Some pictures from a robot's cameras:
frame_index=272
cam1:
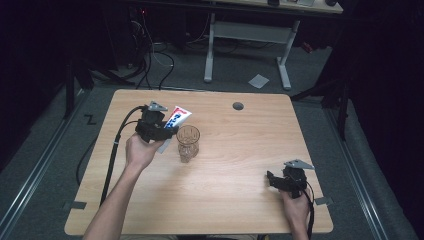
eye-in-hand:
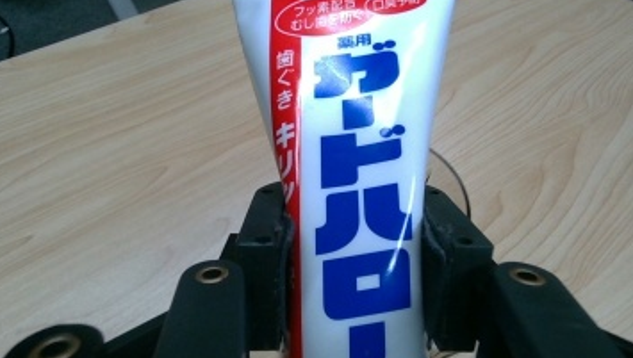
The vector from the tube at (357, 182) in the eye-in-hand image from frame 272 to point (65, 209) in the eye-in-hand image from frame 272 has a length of 260 mm.
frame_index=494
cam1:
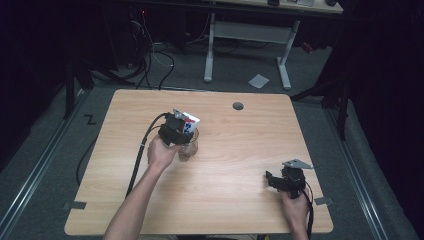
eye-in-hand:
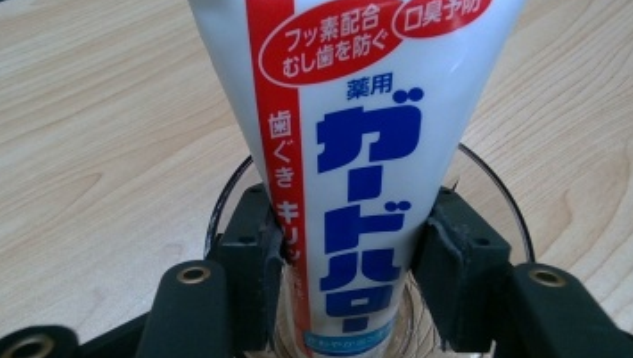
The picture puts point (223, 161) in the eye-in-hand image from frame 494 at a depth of 217 mm.
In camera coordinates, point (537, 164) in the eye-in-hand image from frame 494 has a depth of 219 mm.
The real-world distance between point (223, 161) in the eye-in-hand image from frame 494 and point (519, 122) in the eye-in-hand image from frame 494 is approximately 175 mm.
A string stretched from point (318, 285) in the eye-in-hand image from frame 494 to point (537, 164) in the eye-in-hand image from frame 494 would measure 182 mm.
